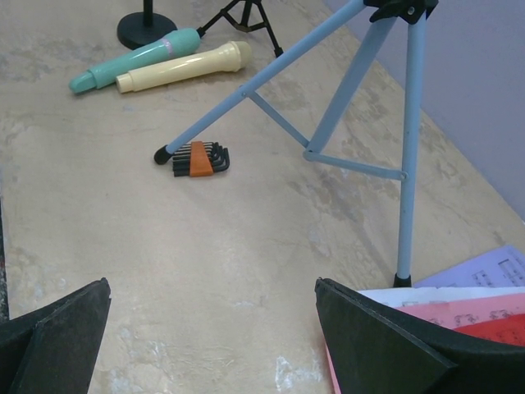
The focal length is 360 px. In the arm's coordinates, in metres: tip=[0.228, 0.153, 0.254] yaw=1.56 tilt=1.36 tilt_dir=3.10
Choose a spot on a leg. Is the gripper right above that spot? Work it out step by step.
Leg: at (415, 33)
Spot straight below the gripper: (175, 384)
Error right in the image ≈ 0.178 m
Error up in the image ≈ 0.238 m
Image right, in the arm's axes = (cos(yaw), sin(yaw)) = (cos(1.56), sin(1.56)) = (0.011, 1.000)
Image up, in the arm's axes = (-sin(yaw), cos(yaw)) = (-1.000, 0.011)
Move = error right * image right + error up * image up = 0.178 * (0.011, 1.000) + 0.238 * (-1.000, 0.011) = (-0.236, 0.181) m
Goal = tip + move = (0.228, 0.153) + (-0.236, 0.181) = (-0.008, 0.334) m
Distance to move = sqrt((-0.236)^2 + 0.181^2) = 0.297 m
Lined up (within 0.02 m)? 0.297 >= 0.02, so no
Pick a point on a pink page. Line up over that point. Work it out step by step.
Pink page: at (456, 313)
Spot straight below the gripper: (175, 384)
Error right in the image ≈ 0.328 m
Error up in the image ≈ 0.076 m
Image right, in the arm's axes = (cos(yaw), sin(yaw)) = (cos(1.56), sin(1.56)) = (0.011, 1.000)
Image up, in the arm's axes = (-sin(yaw), cos(yaw)) = (-1.000, 0.011)
Move = error right * image right + error up * image up = 0.328 * (0.011, 1.000) + 0.076 * (-1.000, 0.011) = (-0.072, 0.329) m
Goal = tip + move = (0.228, 0.153) + (-0.072, 0.329) = (0.156, 0.482) m
Distance to move = sqrt((-0.072)^2 + 0.329^2) = 0.337 m
Already lined up (within 0.02 m)? 0.337 >= 0.02, so no
